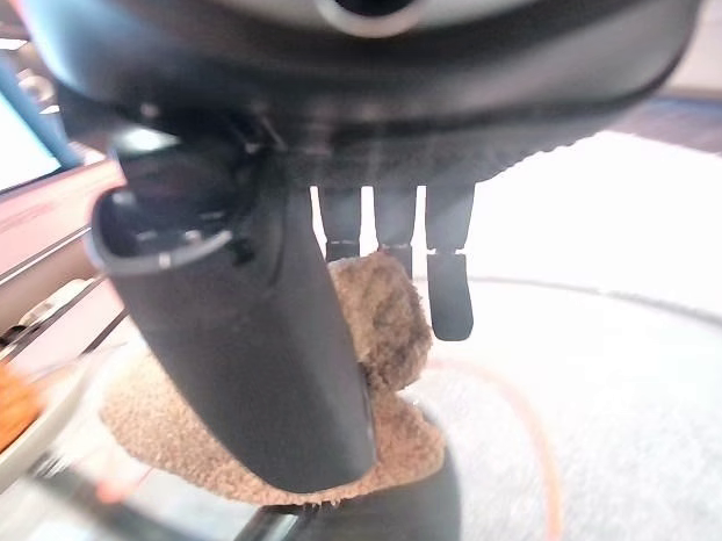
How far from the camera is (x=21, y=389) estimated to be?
315mm

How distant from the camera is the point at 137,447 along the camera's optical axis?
12.0 cm

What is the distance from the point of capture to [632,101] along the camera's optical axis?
2.05 inches

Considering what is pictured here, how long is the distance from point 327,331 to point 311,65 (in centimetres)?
4.4

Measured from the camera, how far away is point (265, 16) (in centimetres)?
4.1

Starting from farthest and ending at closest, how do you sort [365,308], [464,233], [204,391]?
[464,233] → [365,308] → [204,391]

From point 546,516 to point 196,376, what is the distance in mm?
120

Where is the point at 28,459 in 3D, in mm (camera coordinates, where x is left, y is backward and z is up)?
(278, -282, -158)

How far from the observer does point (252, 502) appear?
0.115 m

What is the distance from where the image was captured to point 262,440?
71 mm

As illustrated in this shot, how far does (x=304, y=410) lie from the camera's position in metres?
0.069

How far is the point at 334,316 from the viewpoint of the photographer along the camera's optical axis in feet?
0.235

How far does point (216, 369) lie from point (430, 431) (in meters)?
0.073

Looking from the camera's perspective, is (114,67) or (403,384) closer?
(114,67)

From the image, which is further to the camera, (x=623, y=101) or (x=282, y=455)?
(x=282, y=455)

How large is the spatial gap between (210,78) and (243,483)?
0.385 feet

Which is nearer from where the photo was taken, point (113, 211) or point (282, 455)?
point (113, 211)

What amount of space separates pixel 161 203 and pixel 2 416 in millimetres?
389

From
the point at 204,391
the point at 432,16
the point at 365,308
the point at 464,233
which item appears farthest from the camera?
the point at 464,233

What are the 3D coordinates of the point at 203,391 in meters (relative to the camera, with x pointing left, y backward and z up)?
(0.029, -0.063, -0.022)

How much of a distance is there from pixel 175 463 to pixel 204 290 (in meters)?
0.097

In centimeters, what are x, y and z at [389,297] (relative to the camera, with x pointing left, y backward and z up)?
(-0.8, -10.3, -0.8)

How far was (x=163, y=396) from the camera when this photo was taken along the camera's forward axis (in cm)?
11.8
